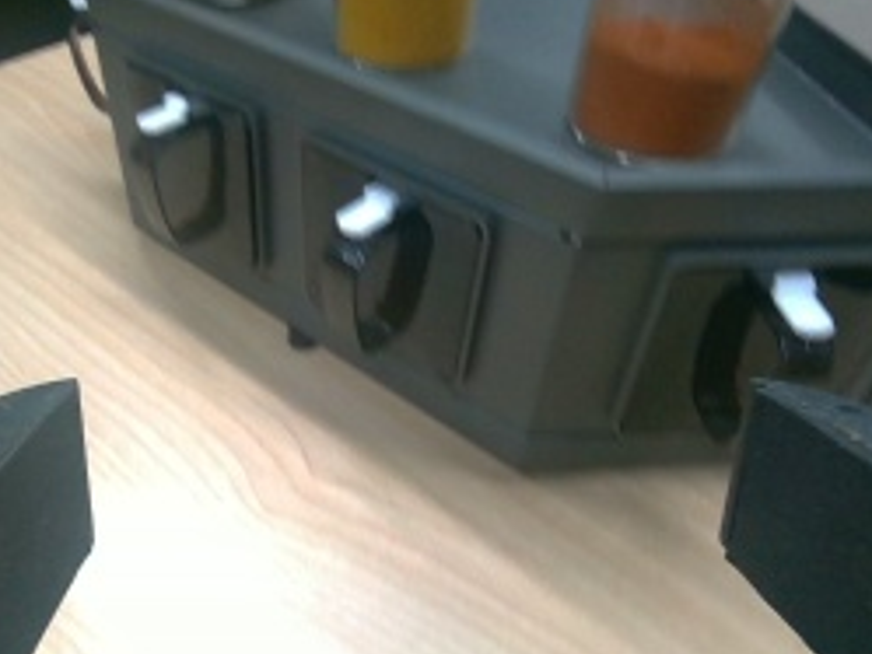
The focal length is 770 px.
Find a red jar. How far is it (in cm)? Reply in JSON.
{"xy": [674, 50], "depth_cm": 23.0}
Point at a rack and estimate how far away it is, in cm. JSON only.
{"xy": [583, 208], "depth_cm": 22.2}
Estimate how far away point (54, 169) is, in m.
0.51
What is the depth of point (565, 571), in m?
0.29
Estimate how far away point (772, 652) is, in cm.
26.8
